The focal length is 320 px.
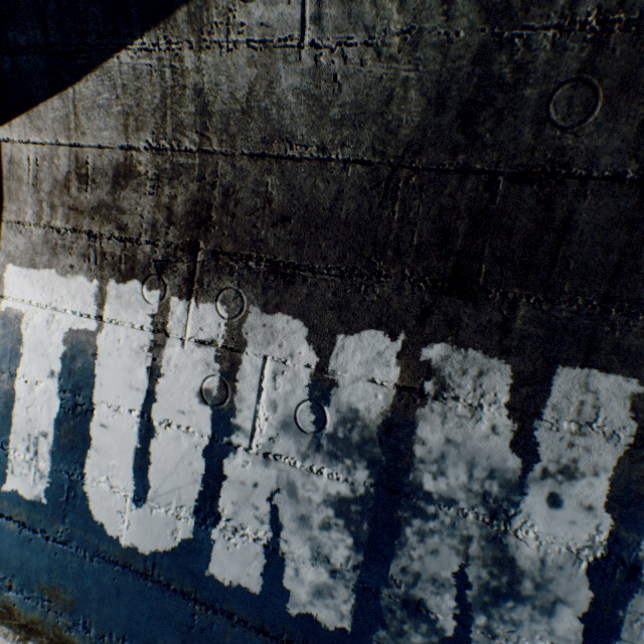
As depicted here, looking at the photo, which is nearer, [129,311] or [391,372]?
[391,372]

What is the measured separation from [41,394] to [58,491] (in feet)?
1.38

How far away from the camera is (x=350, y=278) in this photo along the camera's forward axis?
1041 mm

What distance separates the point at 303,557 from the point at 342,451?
41 centimetres

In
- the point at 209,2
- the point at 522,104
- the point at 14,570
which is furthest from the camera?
the point at 14,570

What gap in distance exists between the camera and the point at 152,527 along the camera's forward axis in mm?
1260

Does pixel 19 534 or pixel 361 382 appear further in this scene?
pixel 19 534

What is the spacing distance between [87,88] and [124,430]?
1.32 metres

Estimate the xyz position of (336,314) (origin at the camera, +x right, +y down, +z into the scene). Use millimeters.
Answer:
(48, -25, 1056)

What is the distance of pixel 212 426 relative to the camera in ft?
3.88

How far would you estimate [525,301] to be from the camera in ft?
3.01

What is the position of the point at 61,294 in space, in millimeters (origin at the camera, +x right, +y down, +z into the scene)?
(-1089, -116, 1349)

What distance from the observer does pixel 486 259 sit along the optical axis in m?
0.94

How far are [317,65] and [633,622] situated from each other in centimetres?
181

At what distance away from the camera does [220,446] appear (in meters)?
1.17

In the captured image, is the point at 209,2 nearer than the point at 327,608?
Yes

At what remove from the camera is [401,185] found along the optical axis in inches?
38.7

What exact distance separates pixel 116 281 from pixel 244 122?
0.78 meters

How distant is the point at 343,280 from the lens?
1047 mm

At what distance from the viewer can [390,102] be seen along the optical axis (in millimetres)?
950

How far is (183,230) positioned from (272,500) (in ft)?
3.36

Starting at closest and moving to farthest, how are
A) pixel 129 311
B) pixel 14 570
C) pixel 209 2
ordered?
pixel 209 2 < pixel 129 311 < pixel 14 570

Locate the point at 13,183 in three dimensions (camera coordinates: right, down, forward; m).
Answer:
(-1.34, -0.60, 1.40)
